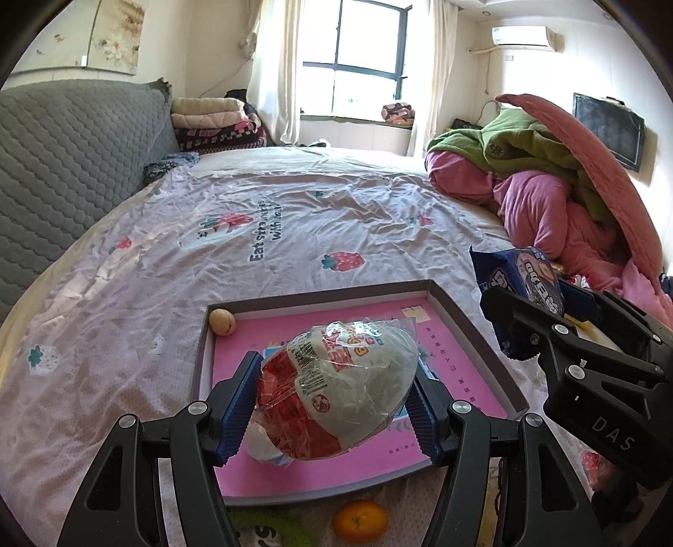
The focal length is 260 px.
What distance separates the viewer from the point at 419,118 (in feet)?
7.617

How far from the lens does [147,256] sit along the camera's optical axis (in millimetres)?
390

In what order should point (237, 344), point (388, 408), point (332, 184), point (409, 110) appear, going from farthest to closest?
1. point (409, 110)
2. point (332, 184)
3. point (237, 344)
4. point (388, 408)

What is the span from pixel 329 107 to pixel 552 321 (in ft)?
11.458

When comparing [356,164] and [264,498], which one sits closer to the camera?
[264,498]

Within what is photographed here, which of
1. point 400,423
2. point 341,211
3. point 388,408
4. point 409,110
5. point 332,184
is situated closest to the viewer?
point 388,408

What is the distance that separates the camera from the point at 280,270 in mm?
399

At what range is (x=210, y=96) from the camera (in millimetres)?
1793

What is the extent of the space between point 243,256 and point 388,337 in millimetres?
379

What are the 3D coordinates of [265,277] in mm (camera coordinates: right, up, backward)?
(-102, 17, -386)

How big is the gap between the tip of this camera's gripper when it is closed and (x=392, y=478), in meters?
0.111

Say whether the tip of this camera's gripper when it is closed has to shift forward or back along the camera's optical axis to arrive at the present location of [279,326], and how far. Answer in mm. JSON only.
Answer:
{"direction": "forward", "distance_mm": 174}

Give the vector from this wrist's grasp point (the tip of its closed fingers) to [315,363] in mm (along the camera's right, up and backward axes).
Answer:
(-5, 10, 45)

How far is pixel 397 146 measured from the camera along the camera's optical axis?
2.631m

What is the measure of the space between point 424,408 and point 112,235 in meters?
0.674

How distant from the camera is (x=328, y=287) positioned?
0.378 m

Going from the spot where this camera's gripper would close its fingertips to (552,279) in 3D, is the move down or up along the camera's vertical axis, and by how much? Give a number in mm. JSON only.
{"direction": "up", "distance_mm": 41}

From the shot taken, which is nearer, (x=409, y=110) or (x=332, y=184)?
(x=332, y=184)

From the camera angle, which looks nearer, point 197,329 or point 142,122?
point 197,329

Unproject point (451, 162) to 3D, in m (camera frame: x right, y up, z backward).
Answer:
(0.433, 0.463, -0.798)

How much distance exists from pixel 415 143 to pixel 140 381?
3.122 metres

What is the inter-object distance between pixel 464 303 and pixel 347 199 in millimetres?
398

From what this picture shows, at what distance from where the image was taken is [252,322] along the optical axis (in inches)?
12.03

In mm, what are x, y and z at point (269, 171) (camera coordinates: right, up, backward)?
(-245, 455, -913)

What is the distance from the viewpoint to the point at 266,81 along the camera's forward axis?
1795 millimetres

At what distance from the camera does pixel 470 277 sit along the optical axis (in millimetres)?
420

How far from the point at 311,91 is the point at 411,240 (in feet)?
10.253
